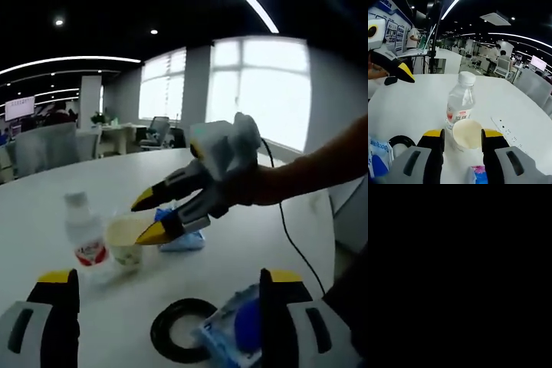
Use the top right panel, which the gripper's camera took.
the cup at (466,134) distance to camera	15.1 cm
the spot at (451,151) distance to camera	17.6 cm
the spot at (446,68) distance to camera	208.6 cm
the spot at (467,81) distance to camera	15.3 cm
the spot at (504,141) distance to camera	6.2 cm
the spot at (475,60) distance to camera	431.0 cm
